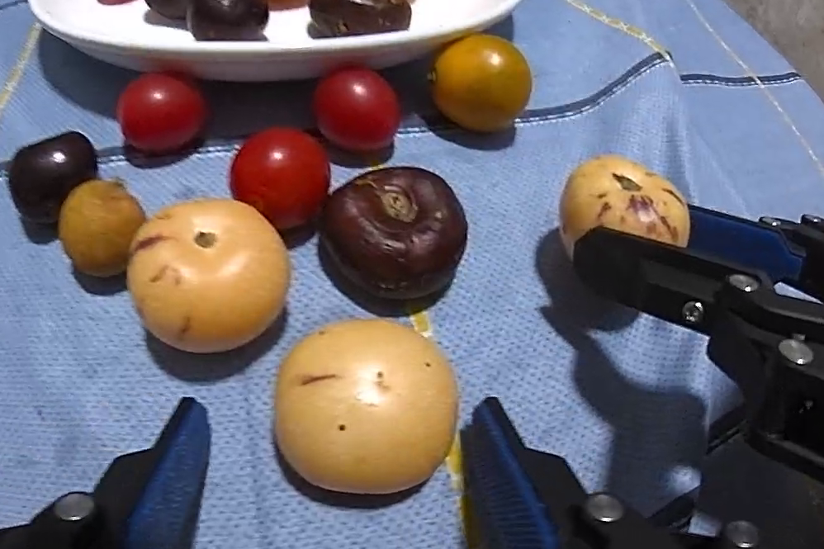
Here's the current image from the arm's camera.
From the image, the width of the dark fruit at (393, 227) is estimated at 41 millimetres.
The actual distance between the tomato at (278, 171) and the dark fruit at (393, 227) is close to 35 millimetres.
